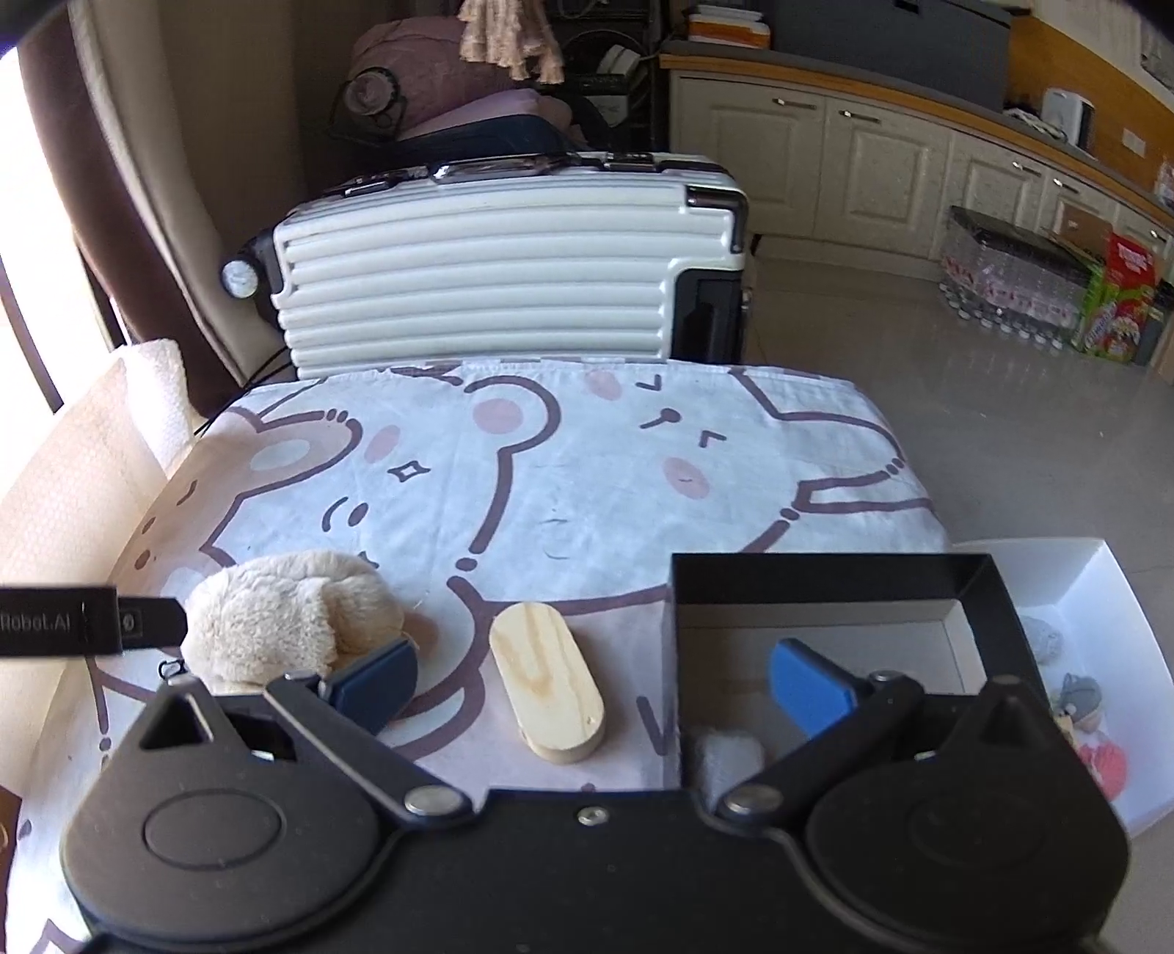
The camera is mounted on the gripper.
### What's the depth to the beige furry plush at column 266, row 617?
~248 millimeters.

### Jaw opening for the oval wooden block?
~44 millimeters.

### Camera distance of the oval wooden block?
~267 millimeters.

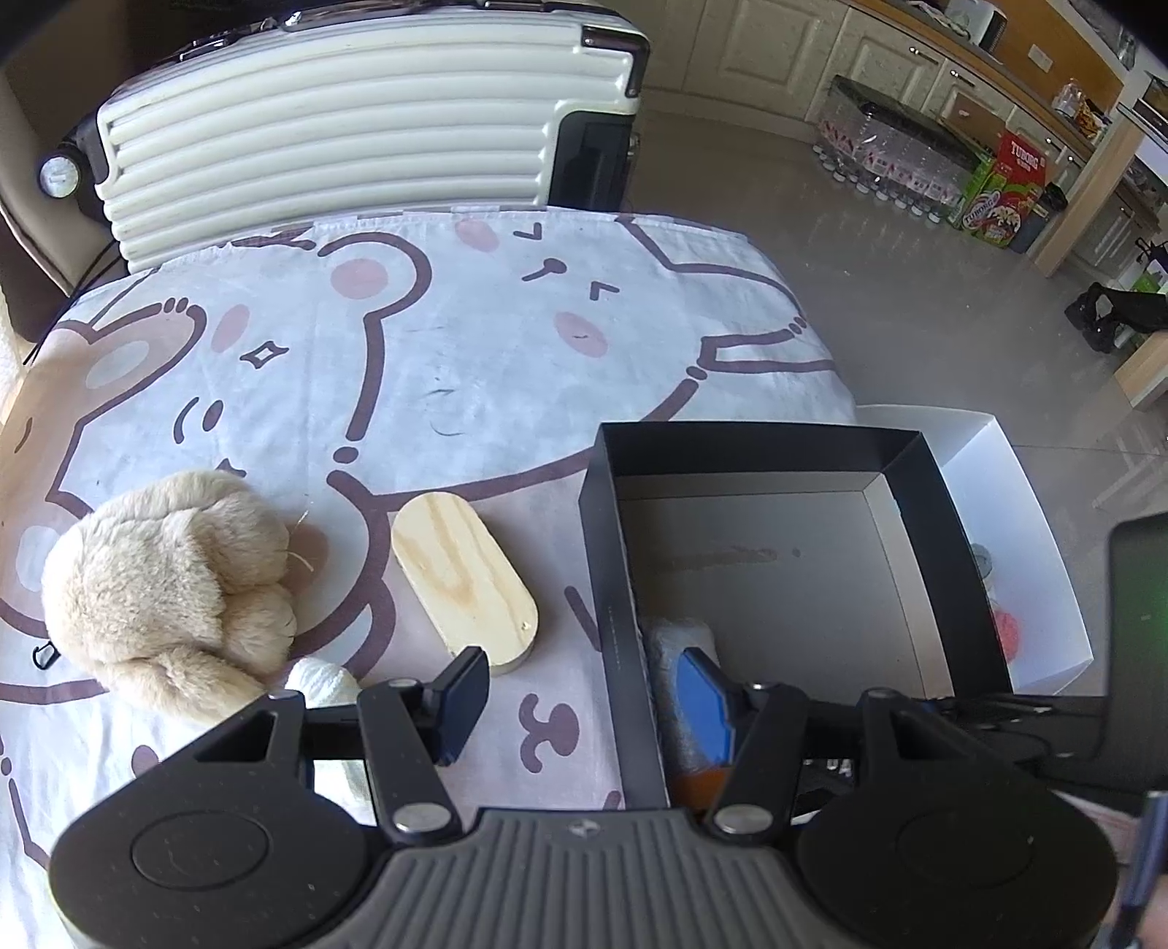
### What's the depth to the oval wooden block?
~241 millimeters.

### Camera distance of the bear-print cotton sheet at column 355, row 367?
~319 millimeters.

